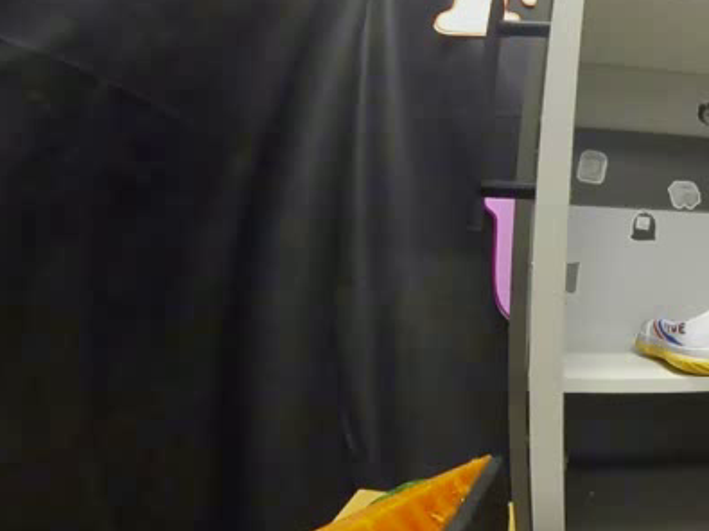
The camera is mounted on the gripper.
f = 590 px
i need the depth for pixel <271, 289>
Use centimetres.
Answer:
I'd estimate 92.5 cm.
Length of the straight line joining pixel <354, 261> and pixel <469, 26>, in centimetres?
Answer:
About 52.7 cm.
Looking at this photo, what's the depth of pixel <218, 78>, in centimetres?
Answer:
It's 71.1 cm away.
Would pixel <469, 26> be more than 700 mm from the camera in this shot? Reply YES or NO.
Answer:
YES.
